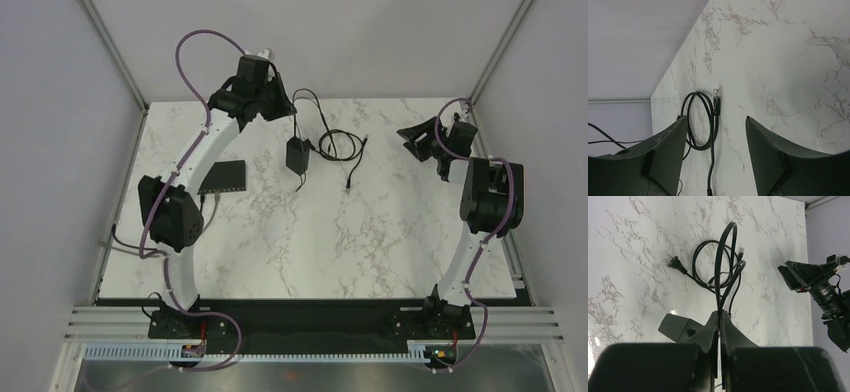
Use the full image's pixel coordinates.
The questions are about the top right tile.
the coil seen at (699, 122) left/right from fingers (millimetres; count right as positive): -38
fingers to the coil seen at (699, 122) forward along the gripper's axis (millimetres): 106
